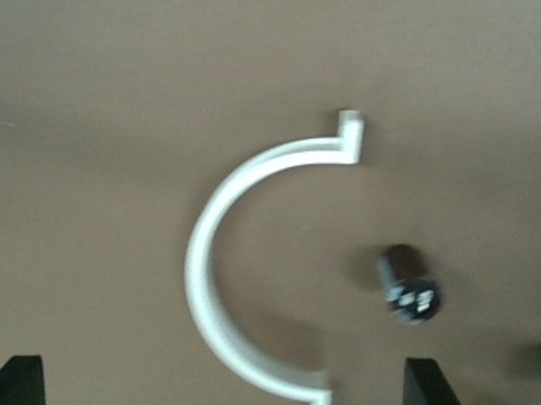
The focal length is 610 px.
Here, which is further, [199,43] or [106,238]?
[106,238]

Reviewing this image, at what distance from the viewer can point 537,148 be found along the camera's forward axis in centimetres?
35.6

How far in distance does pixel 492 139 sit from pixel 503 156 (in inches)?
0.49

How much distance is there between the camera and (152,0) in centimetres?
34.0

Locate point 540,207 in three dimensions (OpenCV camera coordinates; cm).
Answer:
(16.0, 0.2, 36.6)

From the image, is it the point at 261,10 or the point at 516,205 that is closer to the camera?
the point at 261,10

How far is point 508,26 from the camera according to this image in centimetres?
33.5

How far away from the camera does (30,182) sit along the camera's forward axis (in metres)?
0.377

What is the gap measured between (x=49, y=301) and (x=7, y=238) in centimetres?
4.9

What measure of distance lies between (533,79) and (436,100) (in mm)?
56

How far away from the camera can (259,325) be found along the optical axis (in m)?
0.399

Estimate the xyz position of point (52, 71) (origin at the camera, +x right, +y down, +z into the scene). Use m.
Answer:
(-0.129, -0.078, 0.355)

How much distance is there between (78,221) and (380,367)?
215 mm

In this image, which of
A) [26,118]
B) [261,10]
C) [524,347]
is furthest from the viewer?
[524,347]

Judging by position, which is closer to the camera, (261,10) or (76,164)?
(261,10)

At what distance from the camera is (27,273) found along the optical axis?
0.396 meters

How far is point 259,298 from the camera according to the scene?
0.393m

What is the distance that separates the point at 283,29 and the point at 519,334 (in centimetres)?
24.1

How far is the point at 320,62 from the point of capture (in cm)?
34.7

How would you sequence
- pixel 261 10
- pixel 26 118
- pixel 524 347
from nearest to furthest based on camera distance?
pixel 261 10, pixel 26 118, pixel 524 347

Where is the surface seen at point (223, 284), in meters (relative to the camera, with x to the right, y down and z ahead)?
(-0.030, 0.051, 0.391)

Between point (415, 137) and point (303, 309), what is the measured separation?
0.129m

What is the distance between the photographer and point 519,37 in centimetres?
33.7
